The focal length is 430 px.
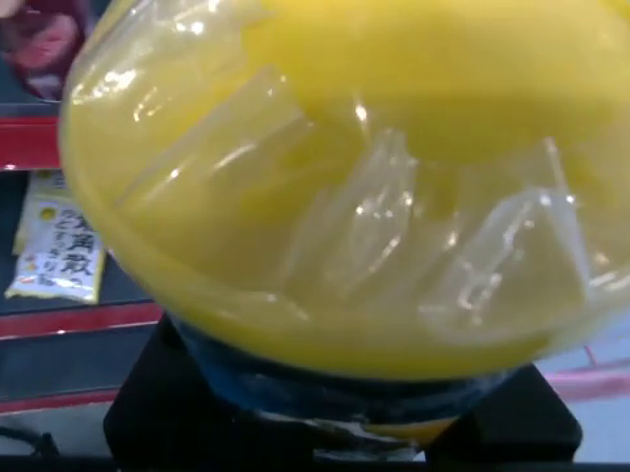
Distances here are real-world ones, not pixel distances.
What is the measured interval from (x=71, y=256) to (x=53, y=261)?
2.7cm

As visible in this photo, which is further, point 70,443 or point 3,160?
point 70,443

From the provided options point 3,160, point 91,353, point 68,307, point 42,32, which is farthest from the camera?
point 91,353

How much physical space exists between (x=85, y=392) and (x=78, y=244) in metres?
0.477

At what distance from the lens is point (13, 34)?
0.257 m

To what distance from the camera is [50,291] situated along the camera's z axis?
0.627 metres

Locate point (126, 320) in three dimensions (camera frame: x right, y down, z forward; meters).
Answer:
(-0.304, 0.137, 0.674)

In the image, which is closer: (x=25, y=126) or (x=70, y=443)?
(x=25, y=126)

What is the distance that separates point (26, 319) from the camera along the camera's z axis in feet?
2.070

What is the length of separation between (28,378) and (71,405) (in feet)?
0.387

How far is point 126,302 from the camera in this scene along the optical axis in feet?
2.168

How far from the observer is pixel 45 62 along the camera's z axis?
27.5cm

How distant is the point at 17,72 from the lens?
283 mm

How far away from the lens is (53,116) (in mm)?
305

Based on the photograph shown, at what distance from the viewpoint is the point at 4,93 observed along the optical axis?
29.7 cm

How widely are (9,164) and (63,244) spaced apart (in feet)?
1.250

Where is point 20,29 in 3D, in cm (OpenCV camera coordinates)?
(-18.4, -12.9, 25.4)
